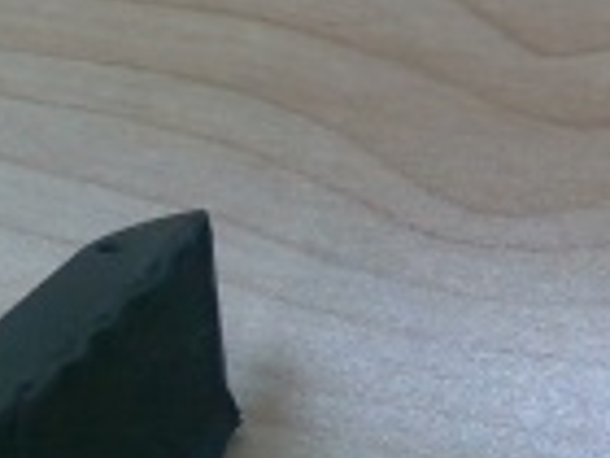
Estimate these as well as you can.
Point (381,416) is how far from point (420,438), in centimeters? Digits only.
0.5
Identify the one closer to the camera: point (381,416) or point (98,119).
point (381,416)
From this vantage point, how far off is point (206,250), in centimeters? Digits only.
9.0
Could you estimate how far point (420,438) is from the camera, in centimeters? Digits only.
10.3
need distance point (98,119) to point (206,250)
I need it in centimeters. Digits only.
4.9
